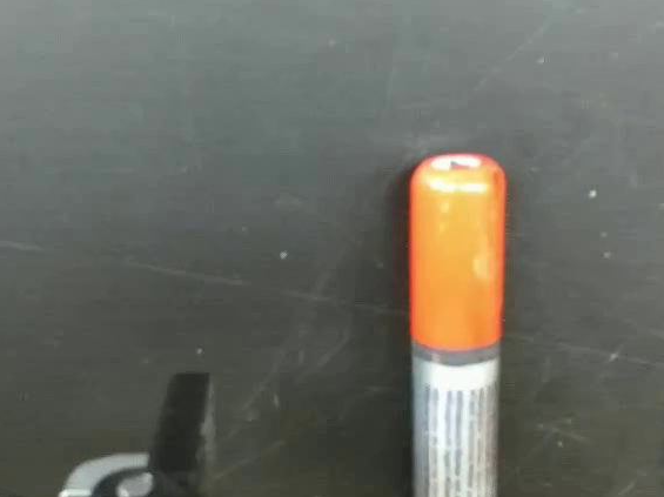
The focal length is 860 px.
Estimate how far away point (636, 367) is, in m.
0.193
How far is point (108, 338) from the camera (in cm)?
18.5
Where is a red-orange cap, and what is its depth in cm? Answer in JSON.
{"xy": [460, 179], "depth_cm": 15.9}
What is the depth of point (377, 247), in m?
0.180
